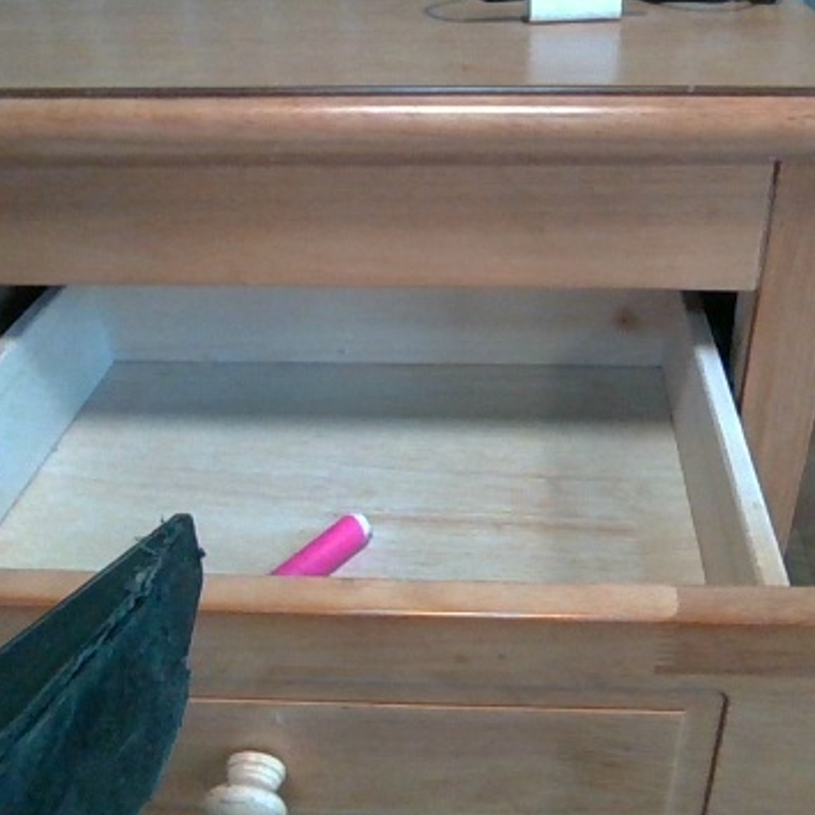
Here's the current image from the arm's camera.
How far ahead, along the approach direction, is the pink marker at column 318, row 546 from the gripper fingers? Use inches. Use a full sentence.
The gripper's remaining advance to be level with the pink marker at column 318, row 546 is 9.0 inches.
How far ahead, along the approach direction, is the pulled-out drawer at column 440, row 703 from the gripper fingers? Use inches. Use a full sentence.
The gripper's remaining advance to be level with the pulled-out drawer at column 440, row 703 is 4.2 inches.
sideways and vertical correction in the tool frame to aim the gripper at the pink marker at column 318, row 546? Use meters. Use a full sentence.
To line the gripper up with the pink marker at column 318, row 546 in its own frame, it should move 0.083 meters to the left and 0.216 meters down.
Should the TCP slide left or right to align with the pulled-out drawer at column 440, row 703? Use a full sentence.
In this image, the pulled-out drawer at column 440, row 703 sits on the gripper's left.
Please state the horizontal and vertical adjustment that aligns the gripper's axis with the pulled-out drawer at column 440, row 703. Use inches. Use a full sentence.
The in-plane displacement from the gripper axis to the pulled-out drawer at column 440, row 703 amounts to 0.9 inches to the left and 6.5 inches down.
